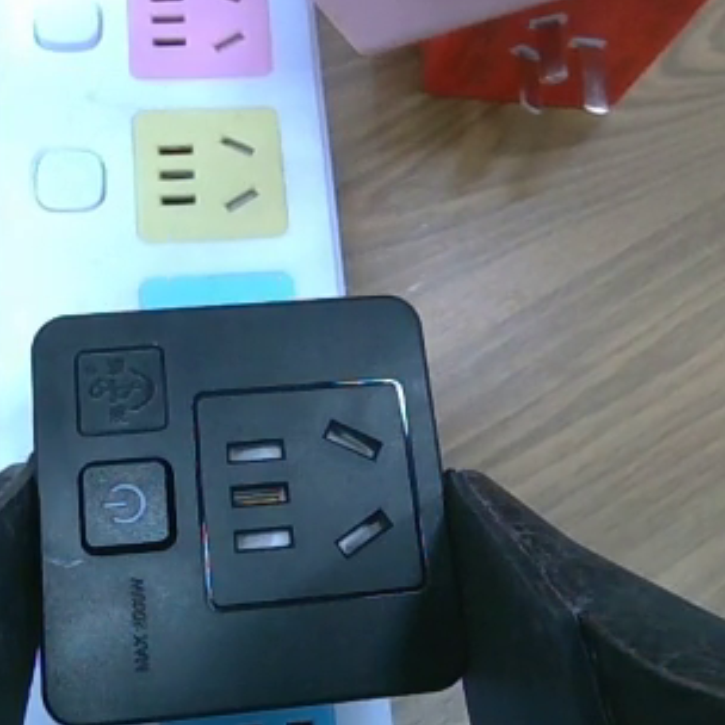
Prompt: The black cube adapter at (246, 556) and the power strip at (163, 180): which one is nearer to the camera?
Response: the black cube adapter

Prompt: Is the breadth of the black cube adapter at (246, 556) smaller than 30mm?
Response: No.

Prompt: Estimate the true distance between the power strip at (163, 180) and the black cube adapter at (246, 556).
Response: Just about 79mm.

